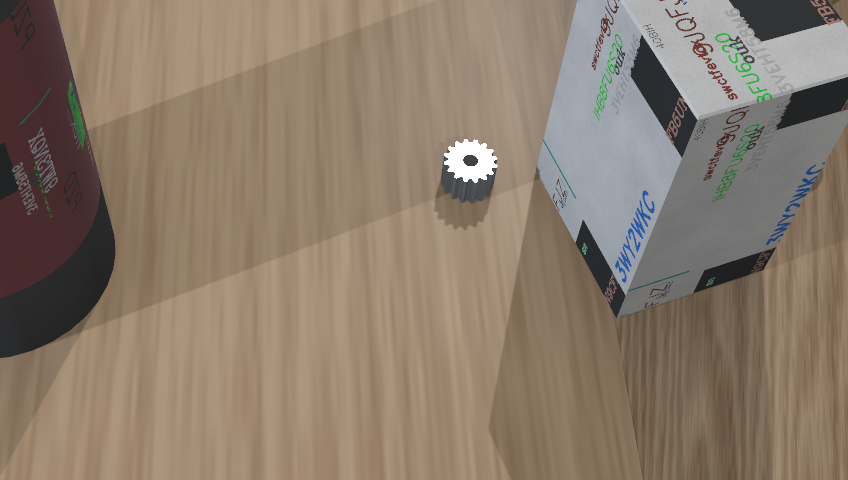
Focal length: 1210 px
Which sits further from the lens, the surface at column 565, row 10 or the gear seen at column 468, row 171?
the surface at column 565, row 10

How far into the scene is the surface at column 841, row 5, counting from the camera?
about 576 mm

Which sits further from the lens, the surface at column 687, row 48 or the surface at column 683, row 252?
the surface at column 683, row 252

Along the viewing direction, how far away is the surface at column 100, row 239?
about 445 mm

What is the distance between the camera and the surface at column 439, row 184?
about 502 mm

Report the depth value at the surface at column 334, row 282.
about 472 mm

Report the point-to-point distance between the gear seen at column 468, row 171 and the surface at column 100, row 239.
about 146 mm

